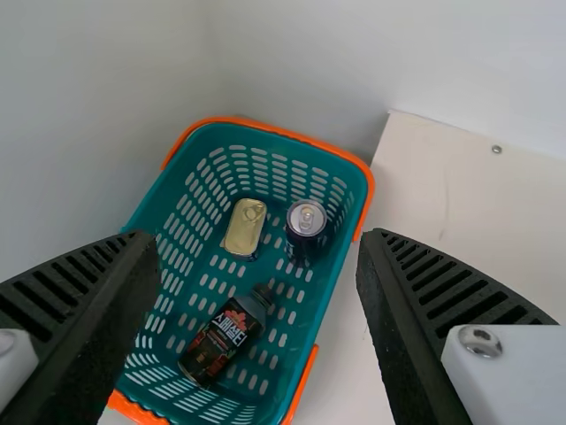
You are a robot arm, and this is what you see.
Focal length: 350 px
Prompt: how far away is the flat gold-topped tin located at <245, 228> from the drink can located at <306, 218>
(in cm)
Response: Just about 14.2 cm.

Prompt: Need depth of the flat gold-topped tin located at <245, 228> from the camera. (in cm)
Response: 57.5 cm from the camera.

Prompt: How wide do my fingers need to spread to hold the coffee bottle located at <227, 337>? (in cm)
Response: It's about 6.0 cm across.

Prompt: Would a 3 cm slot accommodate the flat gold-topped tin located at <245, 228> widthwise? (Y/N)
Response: N

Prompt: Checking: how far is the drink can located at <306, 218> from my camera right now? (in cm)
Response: Looks like 47.0 cm.

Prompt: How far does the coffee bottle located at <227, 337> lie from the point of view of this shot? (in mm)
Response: The coffee bottle located at <227, 337> sits about 483 mm away.

